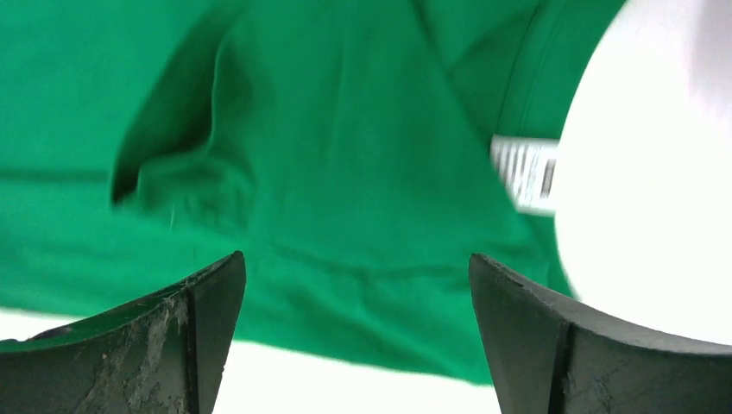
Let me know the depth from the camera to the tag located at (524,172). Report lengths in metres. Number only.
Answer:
0.169
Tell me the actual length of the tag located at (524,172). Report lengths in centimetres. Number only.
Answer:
3.4
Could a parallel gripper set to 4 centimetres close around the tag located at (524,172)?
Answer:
Yes
